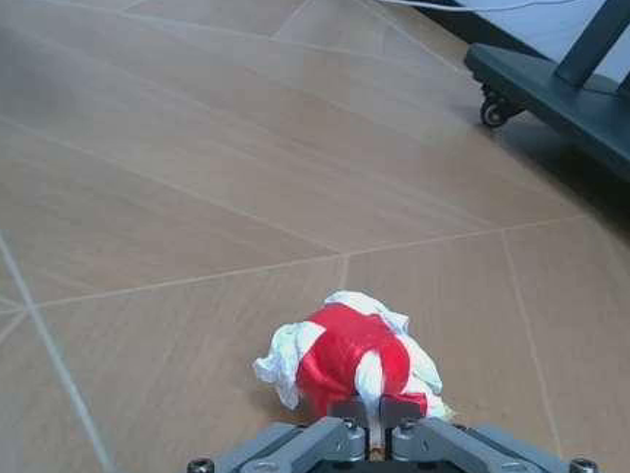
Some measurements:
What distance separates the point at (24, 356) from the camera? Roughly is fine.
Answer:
24 cm
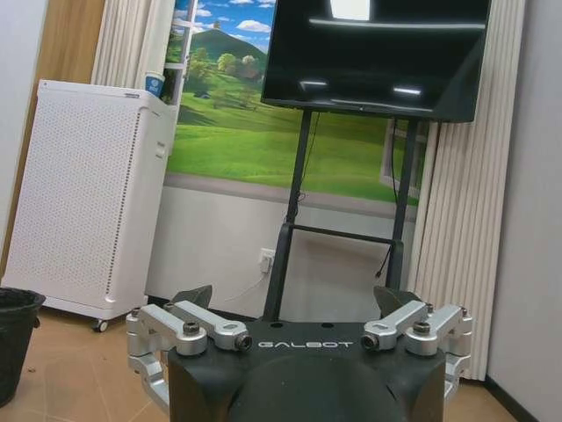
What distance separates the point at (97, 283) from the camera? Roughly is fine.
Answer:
146 cm
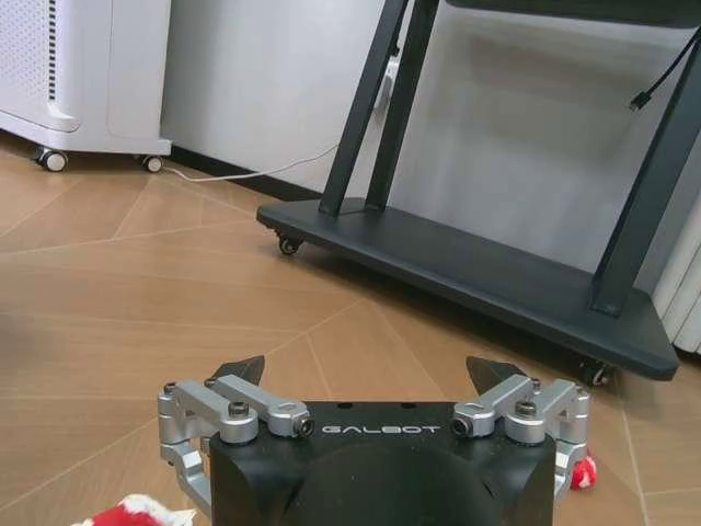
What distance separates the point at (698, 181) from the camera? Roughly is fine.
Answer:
77 cm
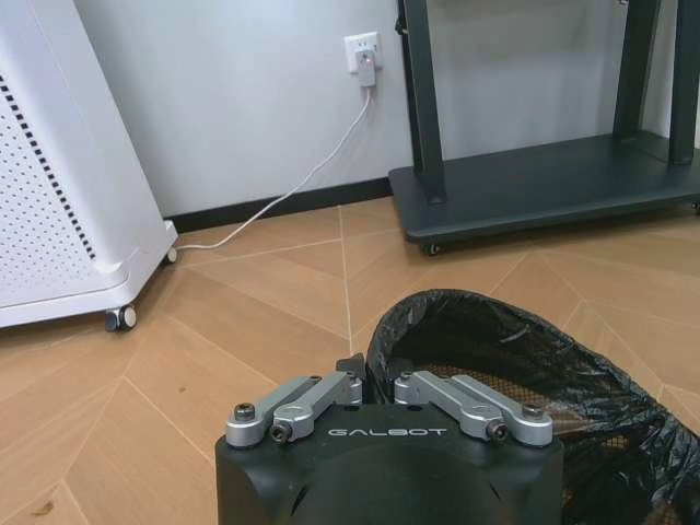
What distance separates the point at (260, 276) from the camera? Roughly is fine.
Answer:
98 cm
